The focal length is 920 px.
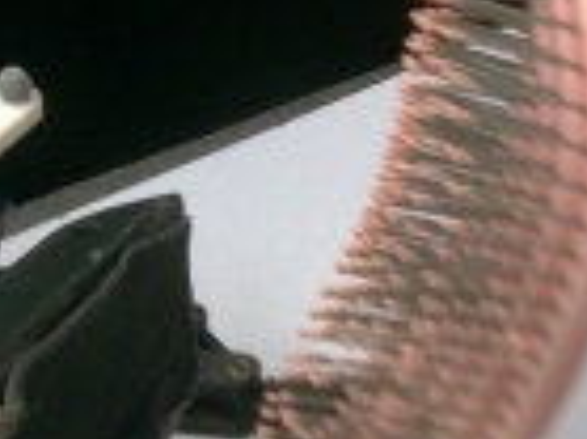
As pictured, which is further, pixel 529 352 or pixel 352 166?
pixel 352 166

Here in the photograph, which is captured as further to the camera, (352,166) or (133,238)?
(352,166)

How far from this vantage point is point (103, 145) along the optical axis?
1.316 metres

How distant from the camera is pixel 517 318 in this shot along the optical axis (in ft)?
0.455

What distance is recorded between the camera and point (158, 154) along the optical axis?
53.00 inches

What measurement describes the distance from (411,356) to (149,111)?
117.1 cm

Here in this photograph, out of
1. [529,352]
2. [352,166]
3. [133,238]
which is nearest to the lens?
[133,238]

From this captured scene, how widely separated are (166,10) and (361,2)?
10.50 inches

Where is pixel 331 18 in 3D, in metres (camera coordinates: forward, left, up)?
(1.300, -0.056, 0.282)

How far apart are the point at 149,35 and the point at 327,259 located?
2.818 feet

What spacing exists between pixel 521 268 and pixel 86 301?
0.260ft

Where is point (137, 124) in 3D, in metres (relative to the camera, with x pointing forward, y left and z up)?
(1.309, 0.203, 0.130)

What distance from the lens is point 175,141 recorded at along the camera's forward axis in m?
1.344

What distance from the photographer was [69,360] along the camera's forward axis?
0.244 feet

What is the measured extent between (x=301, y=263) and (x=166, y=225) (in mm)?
349

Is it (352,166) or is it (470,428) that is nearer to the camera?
(470,428)

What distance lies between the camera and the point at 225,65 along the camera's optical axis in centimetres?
129.6

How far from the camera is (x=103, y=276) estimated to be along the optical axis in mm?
82

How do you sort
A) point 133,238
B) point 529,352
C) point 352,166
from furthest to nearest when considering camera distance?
point 352,166
point 529,352
point 133,238

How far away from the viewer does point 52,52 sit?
1.207 metres

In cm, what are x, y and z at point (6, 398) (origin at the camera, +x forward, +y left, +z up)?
(6.8, 1.9, -1.2)

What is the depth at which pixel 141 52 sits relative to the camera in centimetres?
124.6

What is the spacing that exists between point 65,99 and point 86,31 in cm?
9.8
